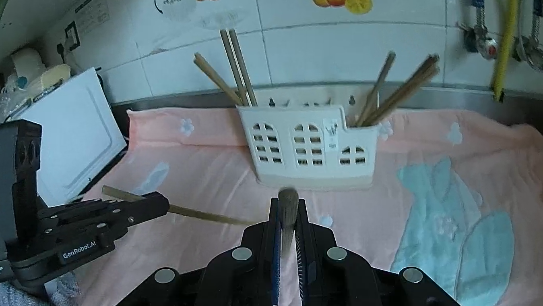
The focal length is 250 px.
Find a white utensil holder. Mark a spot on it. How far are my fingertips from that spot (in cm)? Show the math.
Where the fingertips would meet: pixel (286, 212), depth ≈ 12.9 cm
White utensil holder: pixel (299, 147), depth ≈ 34.5 cm
Forward = object depth - fingertip depth = 34.5 - 12.9 = 21.6 cm
Right of the fingertips ≈ 2.0 cm
Down from the fingertips ≈ -3.2 cm
Total distance = √(forward² + right² + down²) = √(21.6² + 2.0² + (-3.2)²) = 21.9 cm
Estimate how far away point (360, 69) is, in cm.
41.3
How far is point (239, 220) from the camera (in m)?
0.348
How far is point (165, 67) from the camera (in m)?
0.511
